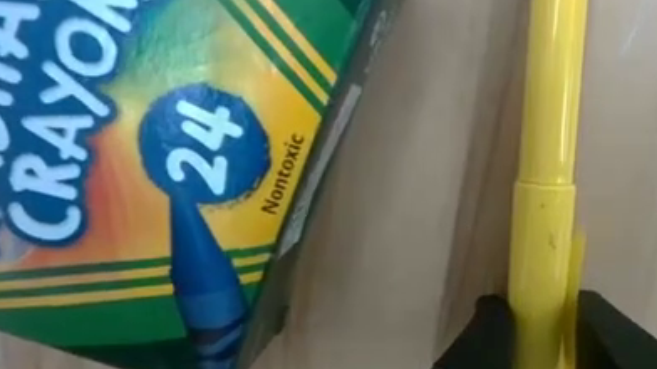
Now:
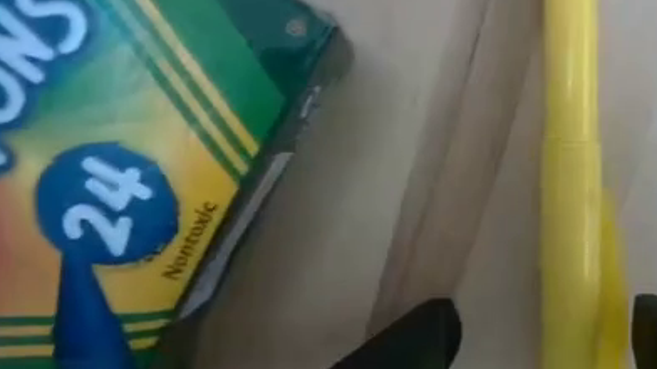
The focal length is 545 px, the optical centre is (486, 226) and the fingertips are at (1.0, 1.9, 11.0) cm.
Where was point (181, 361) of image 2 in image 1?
[281, 297]
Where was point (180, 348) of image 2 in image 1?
[279, 283]
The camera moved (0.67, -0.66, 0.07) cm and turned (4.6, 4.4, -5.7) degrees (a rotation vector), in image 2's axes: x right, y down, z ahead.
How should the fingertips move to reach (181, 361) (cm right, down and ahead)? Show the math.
Match in image 1: (281, 297)
Lens distortion: small
Corrected for the turn = (281, 297) rotated by (-4.6, -4.4, 5.7) degrees = (220, 321)
Parallax in y = 321 − 361 = -40 px
Pixels from centre = 321 − 226 = 95 px
Depth = (focal length × move down − pixels from centre × move ahead) ÷ parallax = (545 × (-0.66) − 95 × 0.07) ÷ (-40) = (-359.7 − 6.65) ÷ (-40) = -366.35 ÷ (-40) = 9.2 cm
Right of the camera = (x − centre x) × depth ÷ focal length = (181 − 486) × 9.2 ÷ 545 = -5.1 cm
Down from the camera = (y − centre y) × depth ÷ focal length = (361 − 226) × 9.2 ÷ 545 = 2.3 cm
From the fingertips = (right, down, depth) − fingertips = (-5.1, 2.3, 9.2) − (1.0, 1.9, 11.0) = (-6.1, 0.4, -1.8) cm
Would the fingertips close on that exact spot? no
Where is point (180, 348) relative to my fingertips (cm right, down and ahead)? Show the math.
Match in image 1: (279, 283)
Lens distortion: small
Corrected for the turn = (279, 283) rotated by (-4.6, -4.4, 5.7) degrees = (220, 306)
Parallax in y = 306 − 348 = -42 px
Pixels from centre = 306 − 226 = 80 px
Depth = (focal length × move down − pixels from centre × move ahead) ÷ parallax = (545 × (-0.66) − 80 × 0.07) ÷ (-42) = (-359.7 − 5.6) ÷ (-42) = -365.3 ÷ (-42) = 8.7 cm
Right of the camera = (x − centre x) × depth ÷ focal length = (180 − 486) × 8.7 ÷ 545 = -4.9 cm
Down from the camera = (y − centre y) × depth ÷ focal length = (348 − 226) × 8.7 ÷ 545 = 1.9 cm
From the fingertips = (right, down, depth) − fingertips = (-4.9, 1.9, 8.7) − (1.0, 1.9, 11.0) = (-5.9, 0.0, -2.3) cm
Would the fingertips close on that exact spot? no
